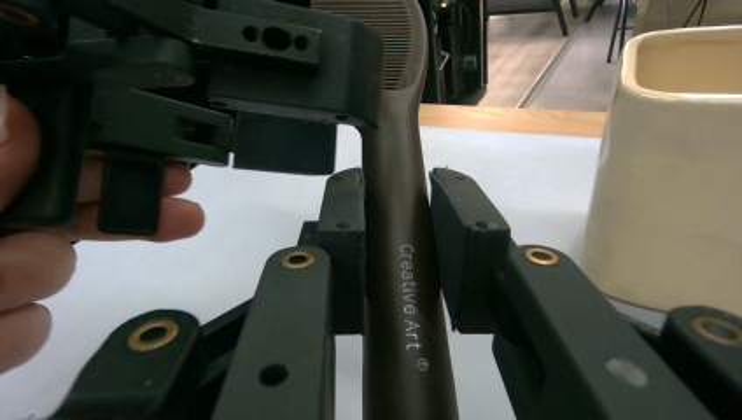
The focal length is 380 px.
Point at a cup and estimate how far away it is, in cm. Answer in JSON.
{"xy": [664, 231], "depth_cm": 15.3}
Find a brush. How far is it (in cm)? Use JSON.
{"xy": [408, 373], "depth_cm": 7.4}
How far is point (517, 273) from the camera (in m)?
0.068
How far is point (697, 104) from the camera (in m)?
0.123
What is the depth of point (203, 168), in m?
0.404
